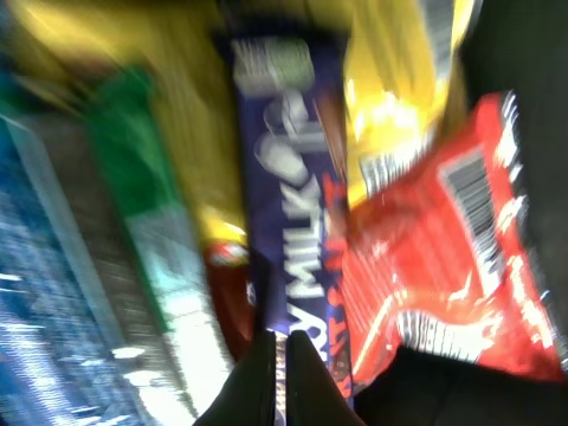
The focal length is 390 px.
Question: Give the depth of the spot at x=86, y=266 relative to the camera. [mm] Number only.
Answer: 96

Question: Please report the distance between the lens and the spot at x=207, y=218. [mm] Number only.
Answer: 117

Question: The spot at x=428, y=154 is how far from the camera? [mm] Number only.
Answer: 122

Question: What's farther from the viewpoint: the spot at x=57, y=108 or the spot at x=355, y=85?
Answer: spot at x=355, y=85

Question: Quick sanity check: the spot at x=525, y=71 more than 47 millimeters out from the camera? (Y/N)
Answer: Y

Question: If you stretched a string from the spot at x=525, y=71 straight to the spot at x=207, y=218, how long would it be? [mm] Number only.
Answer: 108

